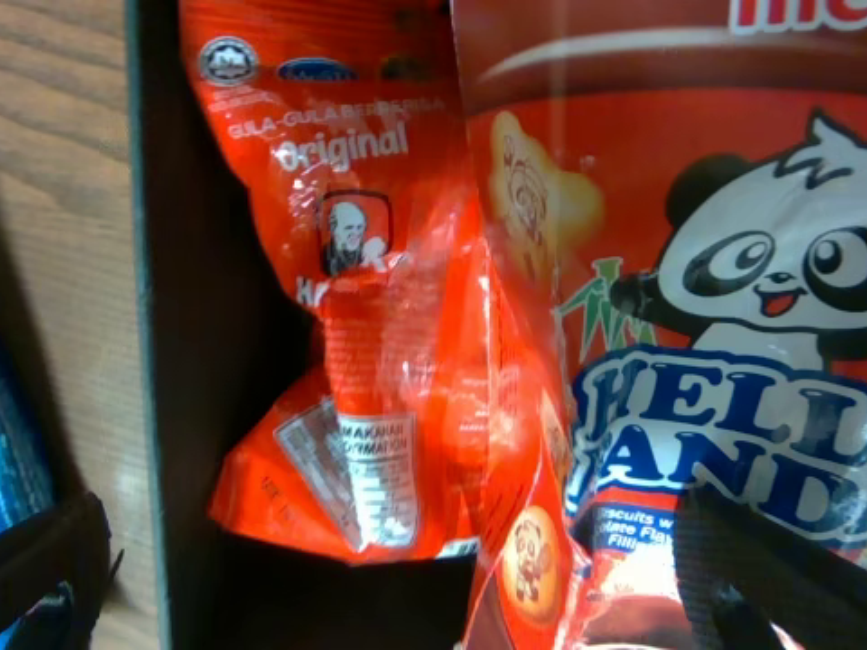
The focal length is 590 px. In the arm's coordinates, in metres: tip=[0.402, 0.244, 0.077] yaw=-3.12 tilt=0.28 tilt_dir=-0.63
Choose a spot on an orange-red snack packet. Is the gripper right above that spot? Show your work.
Orange-red snack packet: at (351, 325)
Going straight down, the gripper lands at: (417, 445)
Offset right in the image ≈ -0.013 m
Offset up in the image ≈ 0.027 m
Image right, in the arm's axes = (cos(yaw), sin(yaw)) = (cos(-3.12), sin(-3.12)) = (-1.000, -0.022)
Image up, in the arm's axes = (-sin(yaw), cos(yaw)) = (0.022, -1.000)
Move = offset right × image right + offset up × image up = -0.013 × (-1.000, -0.022) + 0.027 × (0.022, -1.000) = (0.014, -0.027) m
Target = tip + move = (0.402, 0.244) + (0.014, -0.027) = (0.416, 0.217) m
Length of the move = √(0.014² + (-0.027)²) = 0.030 m
Lined up (within 0.02 m)? 0.030 ≥ 0.02, so no
